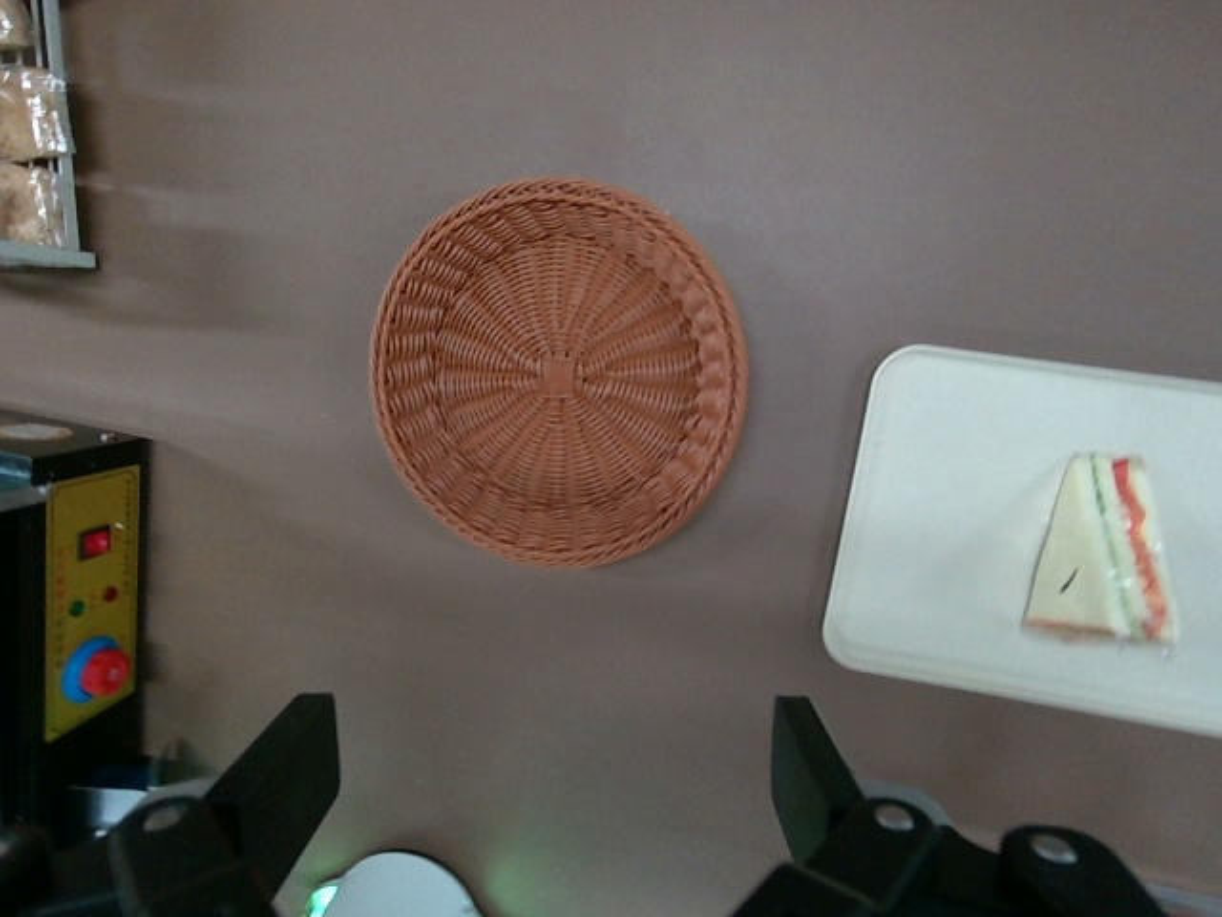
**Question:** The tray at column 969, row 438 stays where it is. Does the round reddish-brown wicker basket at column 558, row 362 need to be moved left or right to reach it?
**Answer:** right

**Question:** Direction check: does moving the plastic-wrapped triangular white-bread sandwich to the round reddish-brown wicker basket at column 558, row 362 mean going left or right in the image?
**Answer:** left

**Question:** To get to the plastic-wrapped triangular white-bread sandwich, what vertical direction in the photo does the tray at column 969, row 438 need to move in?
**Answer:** down

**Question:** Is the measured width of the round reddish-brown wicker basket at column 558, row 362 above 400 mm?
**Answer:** no

